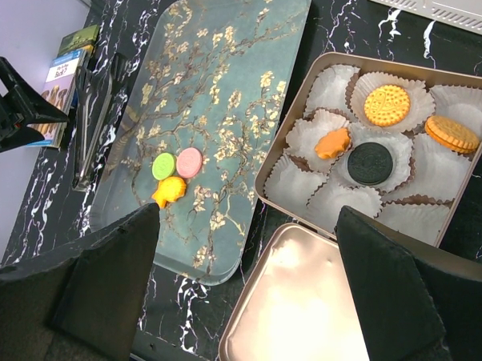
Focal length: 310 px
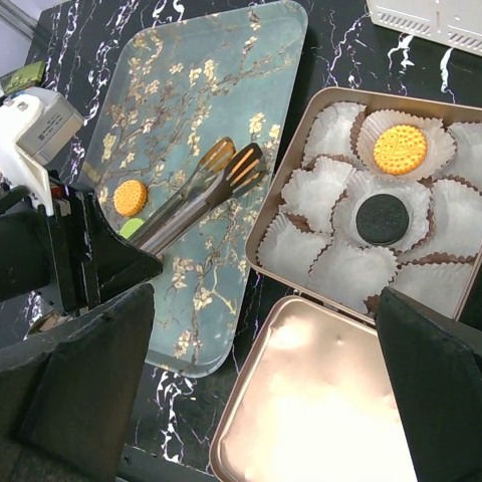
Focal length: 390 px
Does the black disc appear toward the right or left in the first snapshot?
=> right
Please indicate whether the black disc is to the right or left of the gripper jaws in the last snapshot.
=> right
